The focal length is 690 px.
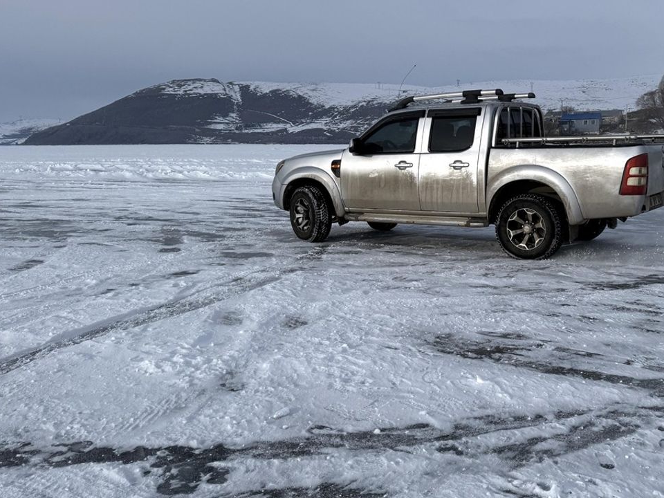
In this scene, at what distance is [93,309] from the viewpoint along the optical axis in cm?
589

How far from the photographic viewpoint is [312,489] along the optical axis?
2854 mm

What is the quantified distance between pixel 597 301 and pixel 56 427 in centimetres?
435

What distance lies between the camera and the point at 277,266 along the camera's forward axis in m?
7.75

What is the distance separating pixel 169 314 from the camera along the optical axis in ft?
18.7

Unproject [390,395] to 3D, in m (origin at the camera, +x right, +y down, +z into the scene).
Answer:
(0.32, 0.80, 3.76)

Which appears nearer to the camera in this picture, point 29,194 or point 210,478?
point 210,478

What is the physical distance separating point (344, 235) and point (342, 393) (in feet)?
21.4

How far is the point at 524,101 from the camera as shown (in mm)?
9783

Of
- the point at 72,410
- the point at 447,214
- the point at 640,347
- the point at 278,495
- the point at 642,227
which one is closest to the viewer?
the point at 278,495

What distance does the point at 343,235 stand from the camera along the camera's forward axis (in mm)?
10266

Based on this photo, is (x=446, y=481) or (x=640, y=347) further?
(x=640, y=347)

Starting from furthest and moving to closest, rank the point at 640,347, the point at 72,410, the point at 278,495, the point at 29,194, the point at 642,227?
the point at 29,194
the point at 642,227
the point at 640,347
the point at 72,410
the point at 278,495

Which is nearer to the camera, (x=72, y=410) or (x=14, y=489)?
(x=14, y=489)

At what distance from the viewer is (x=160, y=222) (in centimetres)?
1177

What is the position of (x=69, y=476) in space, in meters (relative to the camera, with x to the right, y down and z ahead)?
(-1.12, 0.98, 3.04)

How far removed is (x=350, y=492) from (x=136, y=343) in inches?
101

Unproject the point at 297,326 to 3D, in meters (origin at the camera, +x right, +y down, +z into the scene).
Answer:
(-0.26, 0.58, 5.22)

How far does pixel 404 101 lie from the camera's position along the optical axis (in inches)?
359

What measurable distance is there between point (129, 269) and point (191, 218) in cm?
470

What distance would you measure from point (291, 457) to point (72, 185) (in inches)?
754

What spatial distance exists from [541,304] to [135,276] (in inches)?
161

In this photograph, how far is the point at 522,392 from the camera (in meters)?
3.77
